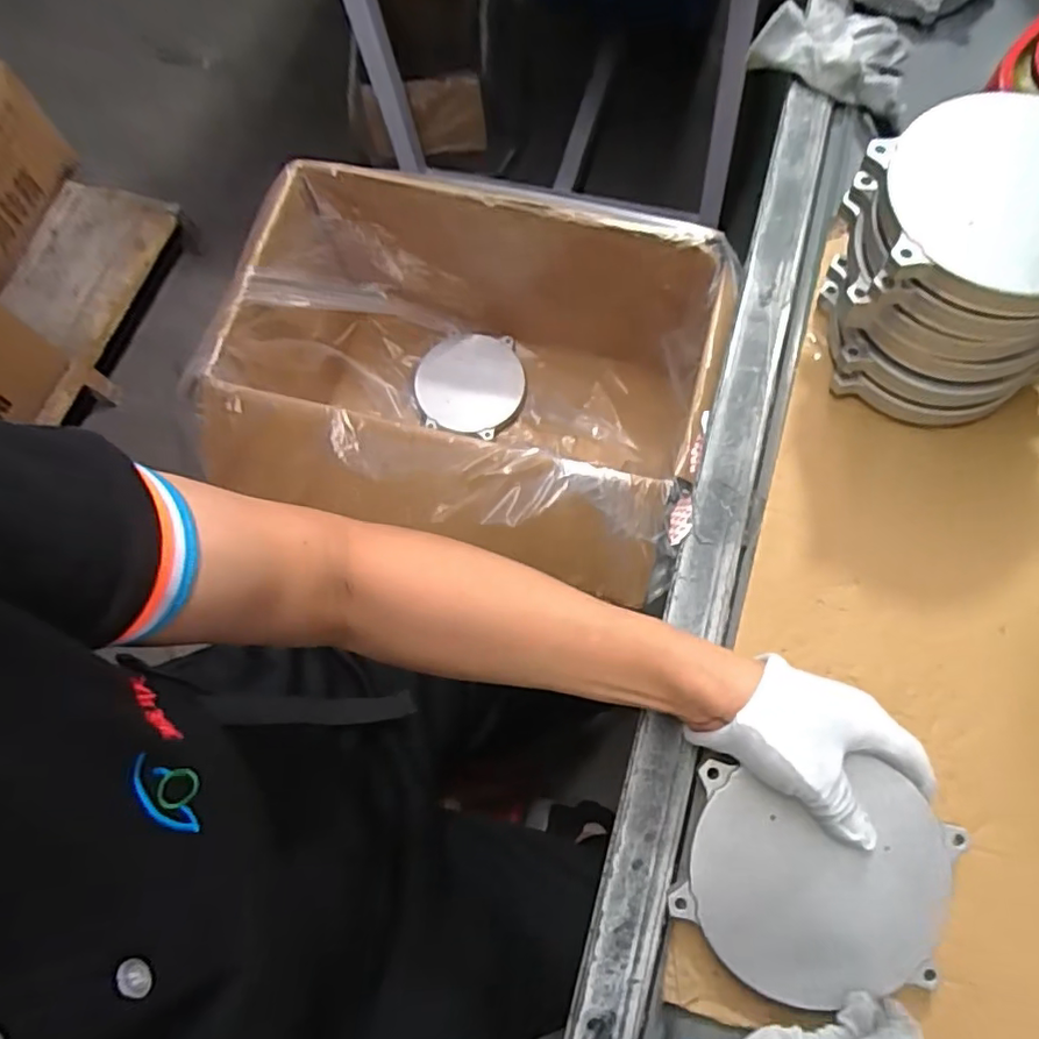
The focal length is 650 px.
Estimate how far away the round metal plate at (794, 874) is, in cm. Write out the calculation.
Endpoints: (670, 893), (952, 893)
Actual size: about 14.5 cm
Size in pixels = 952 - 670 = 282 px
Depth = focal length * actual size / size in pixels = 650 * 14.5 / 282 = 33.4 cm
